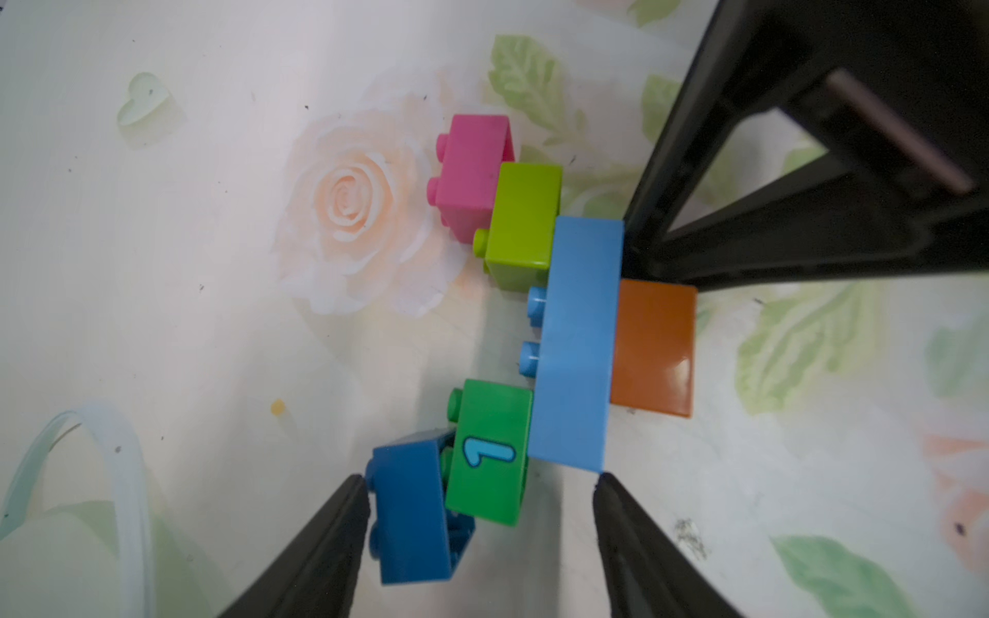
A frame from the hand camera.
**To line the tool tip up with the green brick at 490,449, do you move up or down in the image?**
up

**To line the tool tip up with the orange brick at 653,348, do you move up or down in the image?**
up

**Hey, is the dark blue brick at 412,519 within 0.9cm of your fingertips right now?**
nope

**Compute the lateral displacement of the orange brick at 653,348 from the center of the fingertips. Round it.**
4cm right

